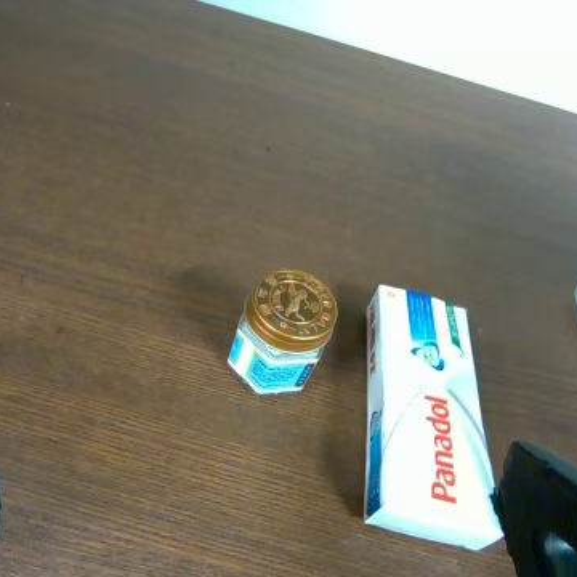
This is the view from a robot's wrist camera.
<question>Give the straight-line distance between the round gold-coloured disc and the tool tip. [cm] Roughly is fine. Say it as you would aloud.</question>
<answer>thirteen centimetres</answer>
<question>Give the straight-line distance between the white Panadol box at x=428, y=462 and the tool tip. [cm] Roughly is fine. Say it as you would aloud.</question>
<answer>fifteen centimetres</answer>
